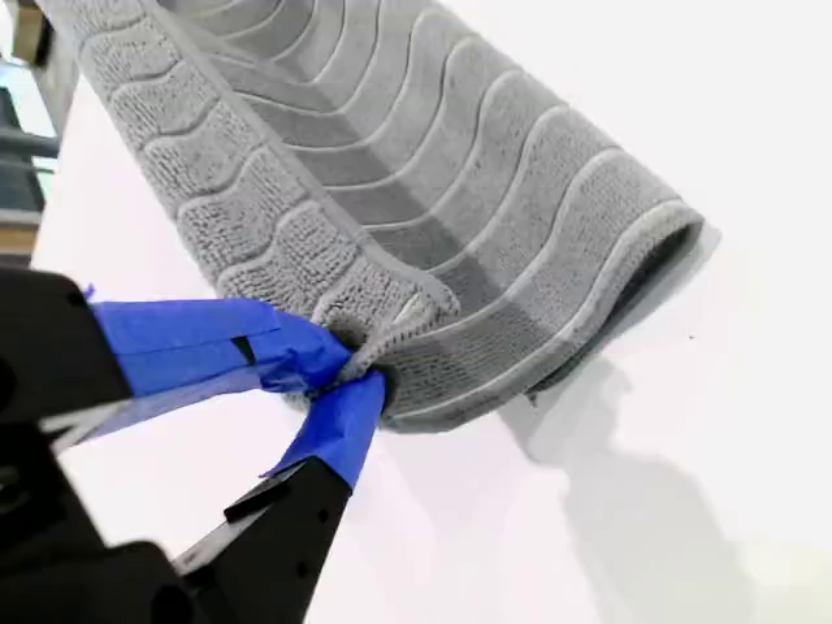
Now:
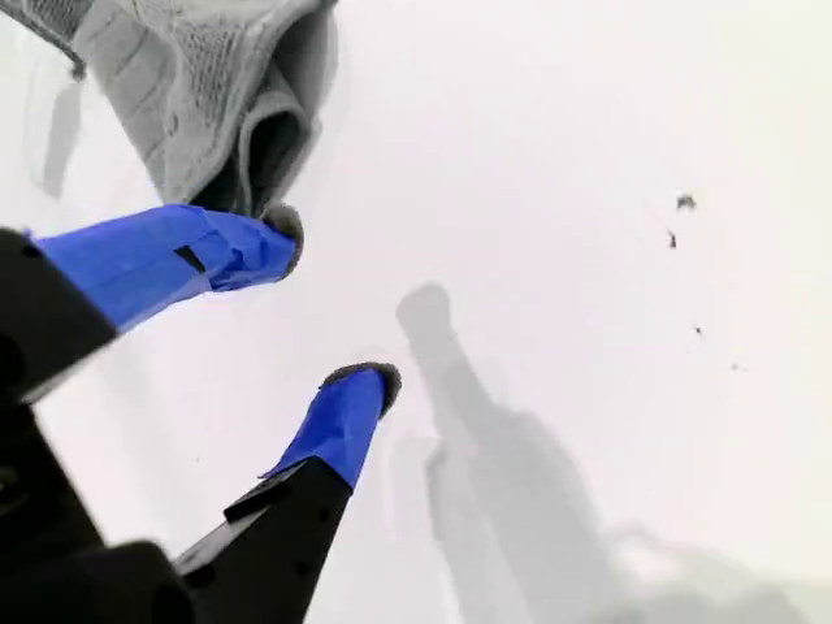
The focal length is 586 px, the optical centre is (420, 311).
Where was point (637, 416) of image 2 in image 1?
out of view
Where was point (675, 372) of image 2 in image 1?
out of view
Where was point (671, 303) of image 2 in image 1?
out of view
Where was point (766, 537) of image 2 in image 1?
out of view
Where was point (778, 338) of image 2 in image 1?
out of view
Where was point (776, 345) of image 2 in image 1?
out of view
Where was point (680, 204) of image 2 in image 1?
out of view
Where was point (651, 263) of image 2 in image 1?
out of view
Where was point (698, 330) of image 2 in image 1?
out of view
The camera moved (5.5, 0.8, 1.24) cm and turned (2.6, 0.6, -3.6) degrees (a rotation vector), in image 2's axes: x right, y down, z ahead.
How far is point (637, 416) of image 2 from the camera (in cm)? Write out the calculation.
Match in image 1: out of view, so can't triangulate
Estimated depth: about 13.6 cm
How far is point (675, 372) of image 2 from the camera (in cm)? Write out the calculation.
Match in image 1: out of view, so can't triangulate
Estimated depth: about 13.2 cm
